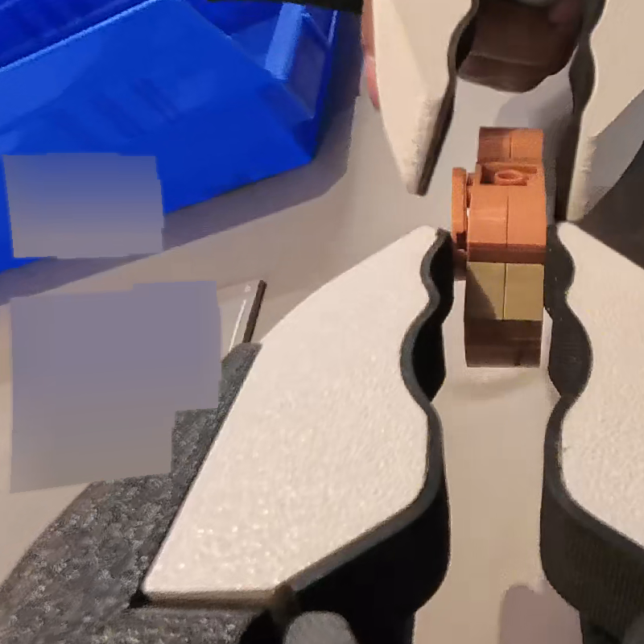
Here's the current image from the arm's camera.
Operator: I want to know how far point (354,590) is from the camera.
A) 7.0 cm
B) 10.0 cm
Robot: A) 7.0 cm
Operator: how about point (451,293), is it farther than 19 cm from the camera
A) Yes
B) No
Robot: B) No
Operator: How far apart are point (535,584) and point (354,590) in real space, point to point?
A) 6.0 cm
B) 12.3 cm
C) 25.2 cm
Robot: B) 12.3 cm
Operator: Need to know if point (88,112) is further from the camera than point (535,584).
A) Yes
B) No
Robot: A) Yes
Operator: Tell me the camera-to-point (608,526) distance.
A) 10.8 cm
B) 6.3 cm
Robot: B) 6.3 cm
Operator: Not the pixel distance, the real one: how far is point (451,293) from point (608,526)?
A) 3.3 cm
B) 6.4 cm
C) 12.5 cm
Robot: B) 6.4 cm
